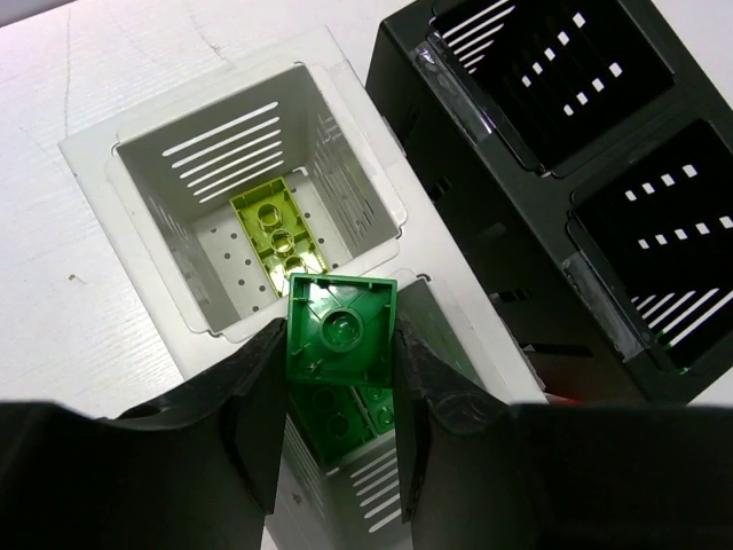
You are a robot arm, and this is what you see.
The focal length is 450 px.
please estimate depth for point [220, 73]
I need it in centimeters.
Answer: The depth is 16 centimeters.
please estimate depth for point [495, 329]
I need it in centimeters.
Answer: The depth is 16 centimeters.
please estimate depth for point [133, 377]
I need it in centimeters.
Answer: The depth is 27 centimeters.
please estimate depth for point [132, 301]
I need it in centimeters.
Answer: The depth is 27 centimeters.
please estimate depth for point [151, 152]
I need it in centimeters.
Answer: The depth is 17 centimeters.
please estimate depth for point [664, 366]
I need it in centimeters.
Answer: The depth is 17 centimeters.
